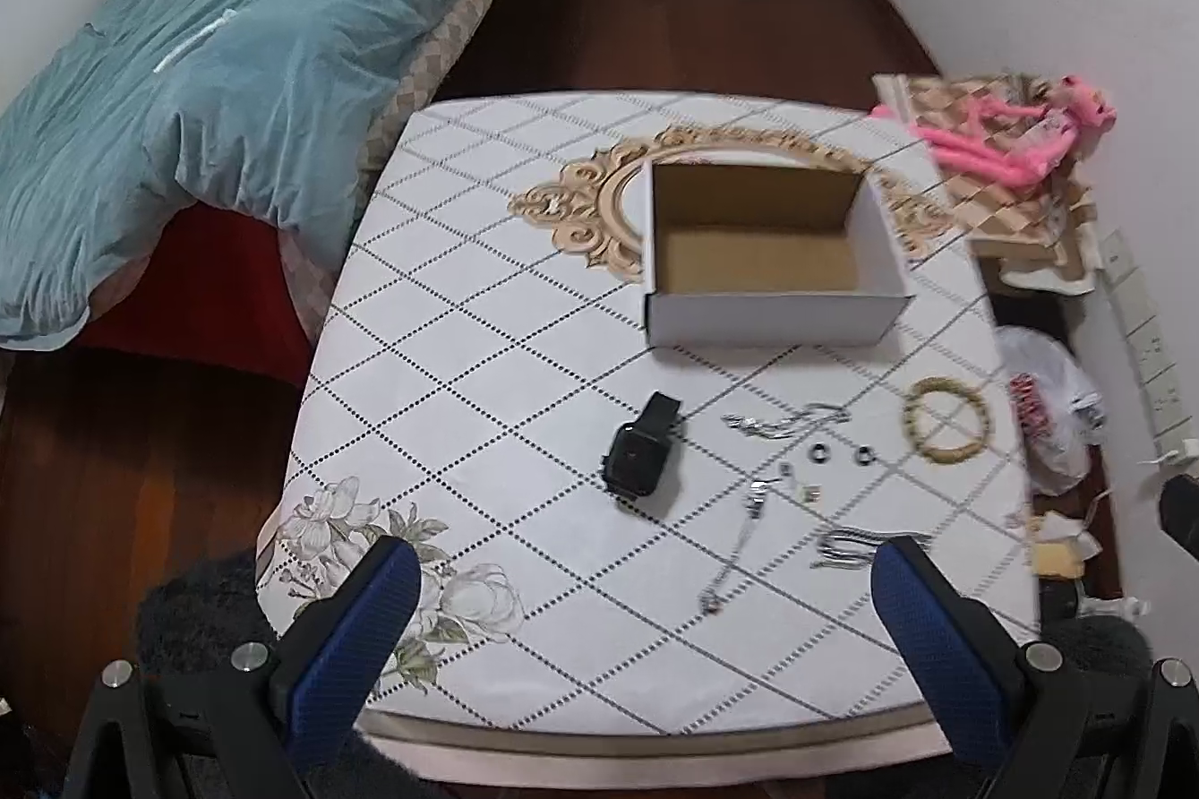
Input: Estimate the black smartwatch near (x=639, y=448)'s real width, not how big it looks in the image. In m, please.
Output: 0.033
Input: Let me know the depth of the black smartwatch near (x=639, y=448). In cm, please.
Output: 31.9
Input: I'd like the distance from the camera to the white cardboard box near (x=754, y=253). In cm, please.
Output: 43.6
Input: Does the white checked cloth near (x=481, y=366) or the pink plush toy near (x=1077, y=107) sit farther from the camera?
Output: pink plush toy
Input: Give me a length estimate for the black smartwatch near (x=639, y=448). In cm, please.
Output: 7.1
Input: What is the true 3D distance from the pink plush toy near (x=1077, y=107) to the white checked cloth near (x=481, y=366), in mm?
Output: 1019
